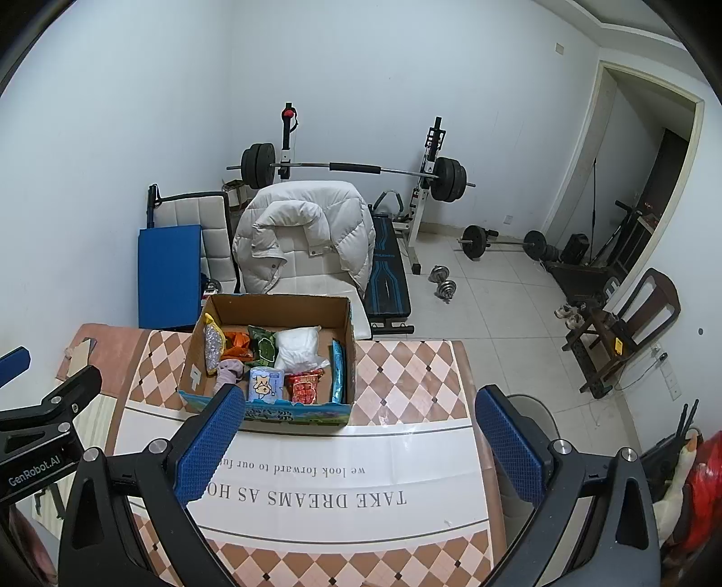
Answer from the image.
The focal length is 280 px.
For my depth test, please say which of the point at (224, 306) and the point at (563, 219) is the farther object.
A) the point at (563, 219)
B) the point at (224, 306)
A)
Looking at this photo, what's the depth of the point at (309, 430)?
A) 32cm
B) 50cm
B)
how far away is the point at (526, 437) from the camera in this shot
A) 12cm
B) 7cm
B)
Could you estimate how far the point at (542, 340) is from the camera?
A) 664cm
B) 1335cm
C) 330cm
D) 164cm
D)
Under 90cm from the camera, the point at (431, 179)?
A) Yes
B) No
B)
Measure the point at (526, 437) to the point at (145, 319), straight line.
A) 235cm
B) 122cm
B)
